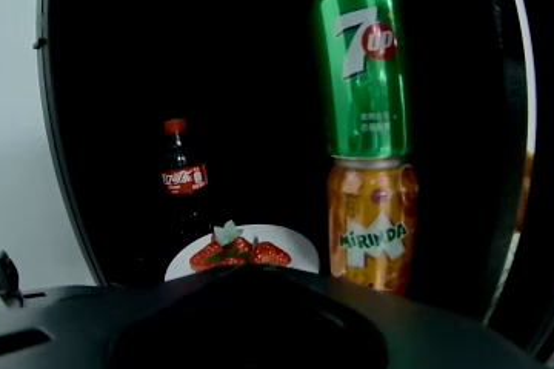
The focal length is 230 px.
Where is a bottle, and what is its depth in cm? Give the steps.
Pixel: (183, 172)
Endpoints: (164, 186), (207, 182)
Apparent size = √((207 − 164)² + (186 − 182)²) = 43 px
Real size ≈ 5.0 cm
Depth = focal length × real size ÷ apparent size = 230 × 5.0 ÷ 43 = 26.7 cm
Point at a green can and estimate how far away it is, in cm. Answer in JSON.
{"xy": [354, 16], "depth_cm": 9.8}
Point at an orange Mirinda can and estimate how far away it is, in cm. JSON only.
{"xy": [371, 194], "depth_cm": 11.4}
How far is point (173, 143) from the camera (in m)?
0.255
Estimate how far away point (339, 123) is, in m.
0.119
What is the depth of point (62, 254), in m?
0.182
